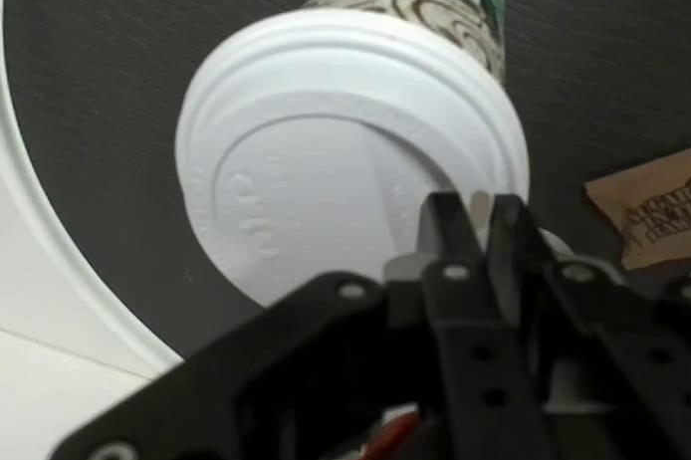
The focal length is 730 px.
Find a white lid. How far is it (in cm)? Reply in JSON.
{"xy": [345, 115], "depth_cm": 16.2}
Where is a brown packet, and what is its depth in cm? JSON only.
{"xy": [686, 205], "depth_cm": 28.3}
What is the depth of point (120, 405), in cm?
9.4
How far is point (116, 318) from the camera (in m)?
0.453
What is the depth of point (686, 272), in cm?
29.8
